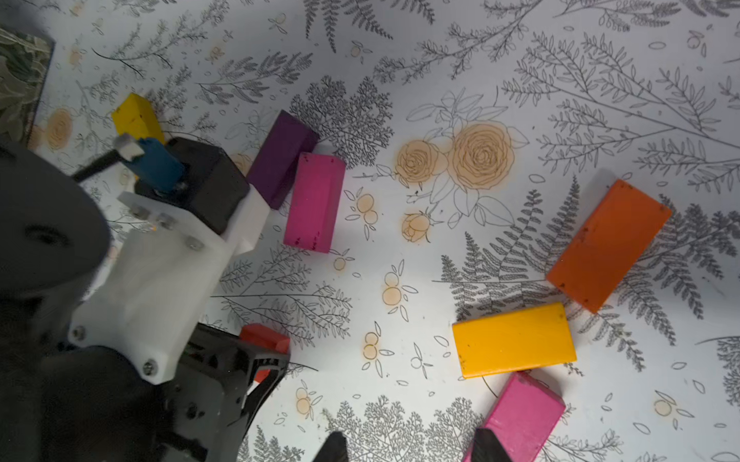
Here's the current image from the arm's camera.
1. Range to the orange block @ (606, 244)? I need it in m. Digits only.
0.164
2. How far is the spot at pixel (427, 128) from me, looking through this camera? I need it in m. Digits only.
0.227
3. Which one's further back, the spot at pixel (47, 32) or the spot at pixel (340, 35)?
spot at pixel (47, 32)
4. In terms of depth, which comes first from the camera: the spot at pixel (394, 107) or the spot at pixel (279, 67)?
spot at pixel (394, 107)
5. What's the z-distance of the spot at pixel (678, 48) from the camera? I need it in m. Digits only.
0.175
